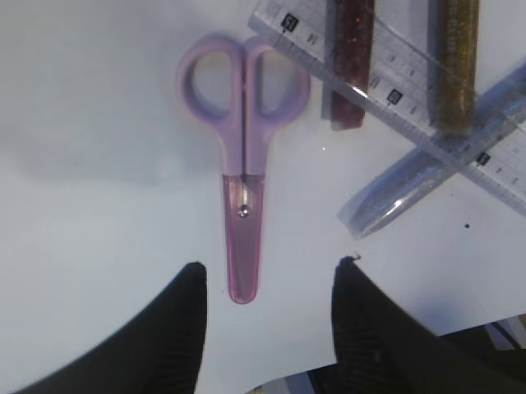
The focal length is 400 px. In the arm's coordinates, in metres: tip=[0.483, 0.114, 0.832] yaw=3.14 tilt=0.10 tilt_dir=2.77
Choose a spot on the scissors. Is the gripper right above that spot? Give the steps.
Scissors: pixel (245, 130)
Spot straight below the gripper: (256, 198)
Error right in the picture ≈ -0.005 m
Error up in the picture ≈ 0.030 m
Picture right, in the arm's axes = (cos(yaw), sin(yaw)) = (cos(3.14), sin(3.14)) = (-1.000, 0.002)
Picture up, in the arm's axes = (-sin(yaw), cos(yaw)) = (-0.002, -1.000)
Move = error right · picture right + error up · picture up = -0.005 · (-1.000, 0.002) + 0.030 · (-0.002, -1.000) = (0.005, -0.030) m
Target = tip + move = (0.483, 0.114) + (0.005, -0.030) = (0.488, 0.084) m
Length of the move = √(0.005² + (-0.030)²) = 0.030 m
Lined up (within 0.02 m)? 0.030 ≥ 0.02, so no
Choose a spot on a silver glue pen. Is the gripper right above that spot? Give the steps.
Silver glue pen: pixel (403, 186)
Spot straight below the gripper: (256, 198)
Error right in the picture ≈ 0.065 m
Error up in the picture ≈ 0.004 m
Picture right, in the arm's axes = (cos(yaw), sin(yaw)) = (cos(3.14), sin(3.14)) = (-1.000, 0.002)
Picture up, in the arm's axes = (-sin(yaw), cos(yaw)) = (-0.002, -1.000)
Move = error right · picture right + error up · picture up = 0.065 · (-1.000, 0.002) + 0.004 · (-0.002, -1.000) = (-0.065, -0.004) m
Target = tip + move = (0.483, 0.114) + (-0.065, -0.004) = (0.418, 0.110) m
Length of the move = √((-0.065)² + (-0.004)²) = 0.065 m
Lined up (within 0.02 m)? 0.065 ≥ 0.02, so no
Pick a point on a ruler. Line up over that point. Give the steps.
Ruler: pixel (490, 156)
Spot straight below the gripper: (256, 198)
Error right in the picture ≈ 0.100 m
Error up in the picture ≈ 0.019 m
Picture right, in the arm's axes = (cos(yaw), sin(yaw)) = (cos(3.14), sin(3.14)) = (-1.000, 0.002)
Picture up, in the arm's axes = (-sin(yaw), cos(yaw)) = (-0.002, -1.000)
Move = error right · picture right + error up · picture up = 0.100 · (-1.000, 0.002) + 0.019 · (-0.002, -1.000) = (-0.100, -0.019) m
Target = tip + move = (0.483, 0.114) + (-0.100, -0.019) = (0.383, 0.095) m
Length of the move = √((-0.100)² + (-0.019)²) = 0.102 m
Lined up to begin with (within 0.02 m)? 0.102 ≥ 0.02, so no
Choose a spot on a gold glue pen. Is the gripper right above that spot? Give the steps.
Gold glue pen: pixel (457, 14)
Spot straight below the gripper: (256, 198)
Error right in the picture ≈ 0.076 m
Error up in the picture ≈ 0.075 m
Picture right, in the arm's axes = (cos(yaw), sin(yaw)) = (cos(3.14), sin(3.14)) = (-1.000, 0.002)
Picture up, in the arm's axes = (-sin(yaw), cos(yaw)) = (-0.002, -1.000)
Move = error right · picture right + error up · picture up = 0.076 · (-1.000, 0.002) + 0.075 · (-0.002, -1.000) = (-0.076, -0.075) m
Target = tip + move = (0.483, 0.114) + (-0.076, -0.075) = (0.407, 0.039) m
Length of the move = √((-0.076)² + (-0.075)²) = 0.107 m
Lined up (within 0.02 m)? 0.107 ≥ 0.02, so no
